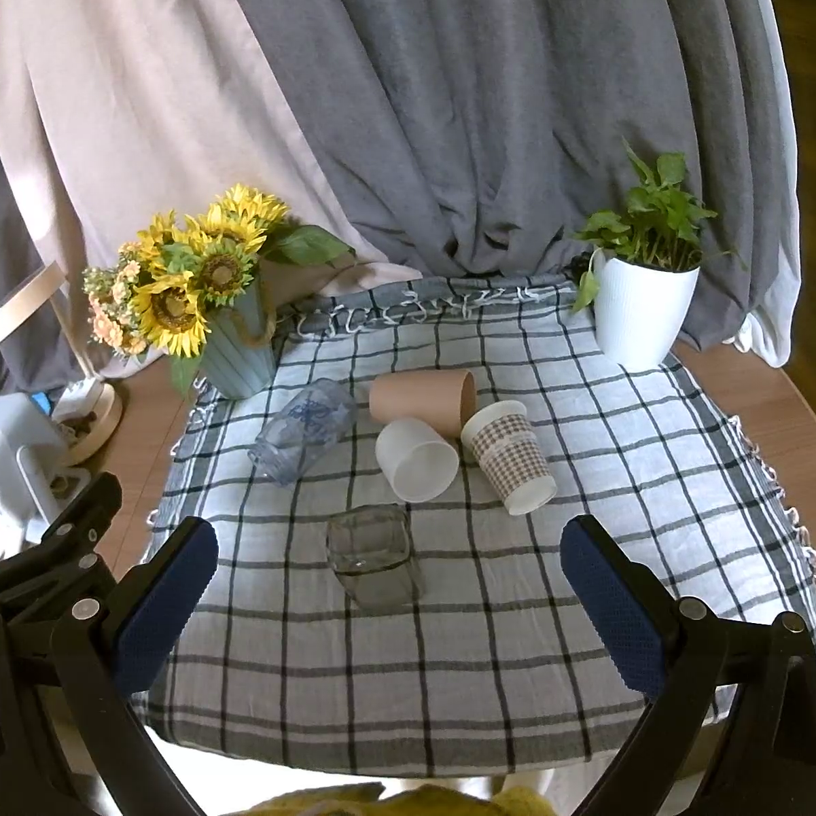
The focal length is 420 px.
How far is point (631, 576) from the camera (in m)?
0.075
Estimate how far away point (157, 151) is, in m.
0.446
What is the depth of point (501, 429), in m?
0.373
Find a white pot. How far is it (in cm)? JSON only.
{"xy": [640, 305], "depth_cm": 40.9}
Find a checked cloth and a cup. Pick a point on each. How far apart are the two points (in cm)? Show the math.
Checked cloth: pixel (492, 673), depth ≈ 27.1 cm
Cup: pixel (501, 437), depth ≈ 37.0 cm
Gap in the image plane ≈ 18.3 cm
Depth gap = 37.0 − 27.1 = 9.9 cm
Total distance = √(gap in the image plane² + depth gap²) = √(18.3² + 9.9²) = 20.8 cm
